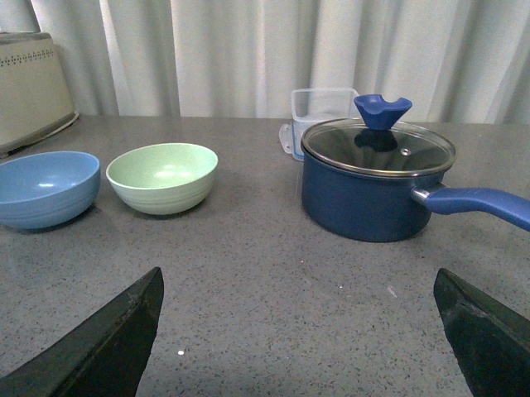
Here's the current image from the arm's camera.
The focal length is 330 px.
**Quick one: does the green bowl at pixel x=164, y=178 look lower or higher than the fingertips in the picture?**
higher

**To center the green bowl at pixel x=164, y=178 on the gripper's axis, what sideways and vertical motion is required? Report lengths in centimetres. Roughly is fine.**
left 15, down 13

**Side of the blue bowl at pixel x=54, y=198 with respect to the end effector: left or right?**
left

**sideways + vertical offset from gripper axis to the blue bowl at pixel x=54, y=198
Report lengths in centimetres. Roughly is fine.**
left 23, down 10

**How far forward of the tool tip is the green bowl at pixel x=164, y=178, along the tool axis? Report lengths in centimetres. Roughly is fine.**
34

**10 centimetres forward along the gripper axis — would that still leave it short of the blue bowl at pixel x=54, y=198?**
yes

